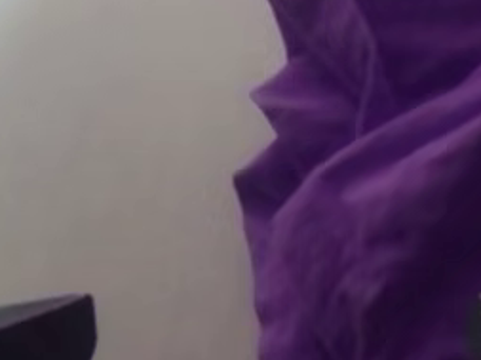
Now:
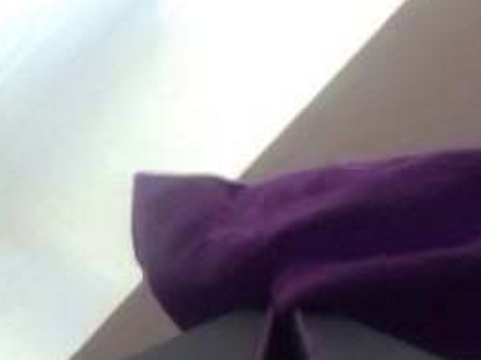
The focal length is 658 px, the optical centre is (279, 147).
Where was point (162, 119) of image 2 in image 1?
out of view
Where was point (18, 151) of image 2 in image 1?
out of view
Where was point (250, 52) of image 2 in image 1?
out of view
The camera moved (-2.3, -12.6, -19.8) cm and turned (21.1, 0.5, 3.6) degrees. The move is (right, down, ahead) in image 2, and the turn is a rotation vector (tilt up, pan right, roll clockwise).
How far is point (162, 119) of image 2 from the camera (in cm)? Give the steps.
Same point in image 1: out of view, so can't triangulate
Depth by eye ≈ 76.4 cm
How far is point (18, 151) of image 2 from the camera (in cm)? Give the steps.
Same point in image 1: out of view, so can't triangulate
Depth by eye ≈ 68.7 cm
